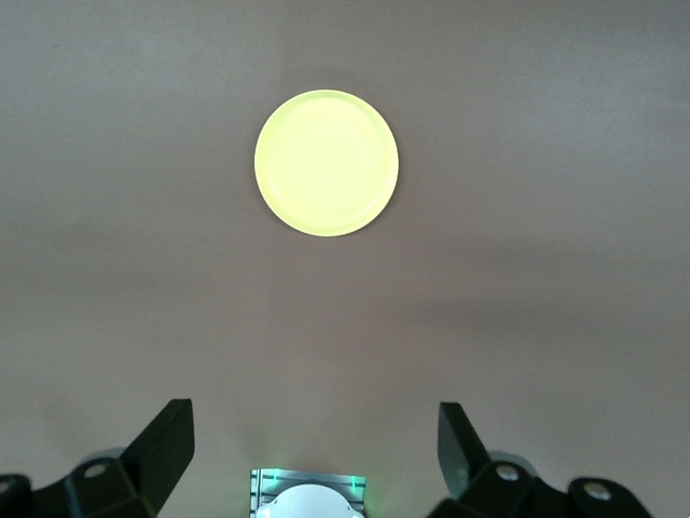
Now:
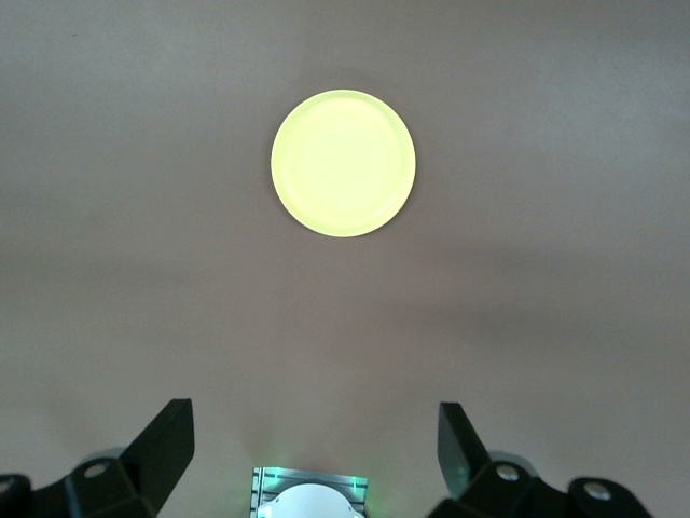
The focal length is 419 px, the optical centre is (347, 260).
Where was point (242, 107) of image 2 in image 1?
[224, 111]
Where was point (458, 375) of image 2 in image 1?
[451, 370]
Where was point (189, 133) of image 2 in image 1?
[173, 138]
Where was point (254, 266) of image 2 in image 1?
[243, 268]
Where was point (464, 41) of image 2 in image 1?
[441, 37]
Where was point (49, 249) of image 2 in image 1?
[40, 258]
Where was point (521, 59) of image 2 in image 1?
[499, 53]
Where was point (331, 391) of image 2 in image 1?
[325, 390]
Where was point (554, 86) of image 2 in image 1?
[534, 79]
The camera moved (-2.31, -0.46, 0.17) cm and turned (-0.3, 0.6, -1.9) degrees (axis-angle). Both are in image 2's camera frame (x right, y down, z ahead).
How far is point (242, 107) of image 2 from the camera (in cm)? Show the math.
Same point in image 1: (224, 111)
Lens distortion: small
Corrected for the turn = (224, 111) rotated by (0.3, -0.6, 1.9) degrees = (224, 104)
Shift in x = 224 - 242 = -18 px
Pixels from centre = 224 - 347 = -123 px
Depth = (focal length * move right - pixels from centre * move ahead) / shift = (419 * (-2.31) - (-123) * 0.17) / (-18) = (-967.89 - (-20.91)) / (-18) = -946.98 / (-18) = 52.6 cm
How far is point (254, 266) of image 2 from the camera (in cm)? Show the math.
Same point in image 1: (243, 268)
Lens distortion: small
Corrected for the turn = (243, 268) rotated by (0.3, -0.6, 1.9) degrees = (238, 262)
Shift in x = 238 - 254 = -16 px
Pixels from centre = 238 - 347 = -109 px
Depth = (focal length * move right - pixels from centre * move ahead) / shift = (419 * (-2.31) - (-109) * 0.17) / (-16) = (-967.89 - (-18.53)) / (-16) = -949.36 / (-16) = 59.3 cm
